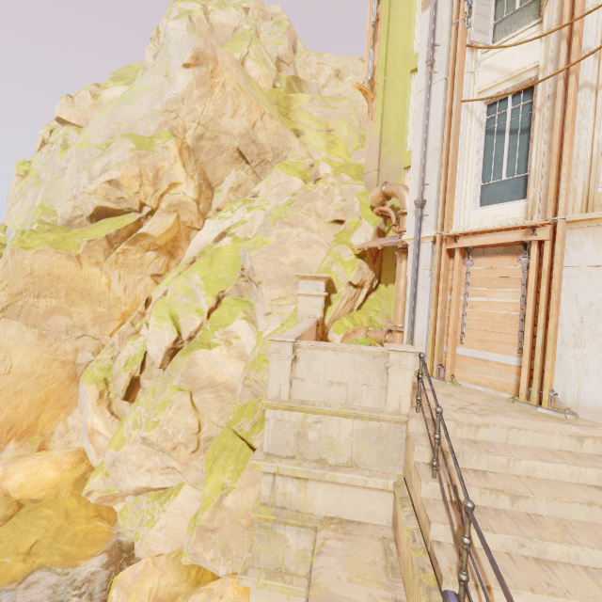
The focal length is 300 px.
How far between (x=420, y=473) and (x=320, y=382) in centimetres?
201

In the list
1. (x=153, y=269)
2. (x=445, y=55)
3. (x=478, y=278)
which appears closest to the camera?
(x=478, y=278)

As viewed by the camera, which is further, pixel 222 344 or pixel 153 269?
pixel 153 269

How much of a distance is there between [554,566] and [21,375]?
1946 centimetres

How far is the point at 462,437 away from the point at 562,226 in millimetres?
4324

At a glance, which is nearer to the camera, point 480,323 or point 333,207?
point 480,323

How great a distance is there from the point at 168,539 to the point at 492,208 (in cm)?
1561

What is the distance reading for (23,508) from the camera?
1267 cm

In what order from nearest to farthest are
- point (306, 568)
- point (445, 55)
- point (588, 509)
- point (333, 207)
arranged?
point (588, 509) < point (306, 568) < point (445, 55) < point (333, 207)

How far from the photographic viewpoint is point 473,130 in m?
7.30

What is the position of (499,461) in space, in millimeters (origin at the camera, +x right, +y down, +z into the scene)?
(2791, 2260, 4242)

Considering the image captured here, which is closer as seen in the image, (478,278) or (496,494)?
(496,494)

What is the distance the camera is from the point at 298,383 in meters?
5.39

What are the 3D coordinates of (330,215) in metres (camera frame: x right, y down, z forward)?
(1.34, -3.84, 13.57)

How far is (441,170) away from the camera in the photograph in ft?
24.5

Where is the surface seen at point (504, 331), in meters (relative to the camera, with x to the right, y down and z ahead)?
(4.40, 0.66, 6.50)

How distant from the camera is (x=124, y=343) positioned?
14492 mm

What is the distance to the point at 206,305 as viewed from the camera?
515 inches

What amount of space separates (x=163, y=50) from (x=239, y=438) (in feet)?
65.7

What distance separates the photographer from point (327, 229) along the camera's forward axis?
13.5 m

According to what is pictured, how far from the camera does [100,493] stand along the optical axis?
13.6 metres

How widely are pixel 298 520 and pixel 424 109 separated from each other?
31.6ft

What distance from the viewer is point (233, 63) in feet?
54.0
